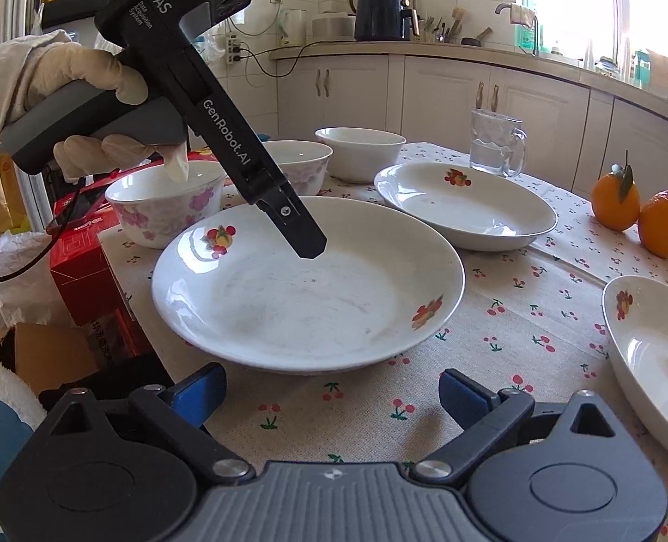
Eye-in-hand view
Could you estimate how far pixel (603, 330) is from the camera (cm)?
19.2 cm

Please give distance of pixel (380, 455) from pixel (603, 330). Give it in cm.
19.3 cm

Can you estimate how far pixel (500, 28) is from pixel (532, 46) (cm)?
21.9 cm

Pixel (532, 46) and pixel (86, 241): which one is nearer to the camera?
Pixel (86, 241)

If I drew a straight line from pixel (534, 172) to pixel (224, 129), how long would it be (cm)?
122.0 cm

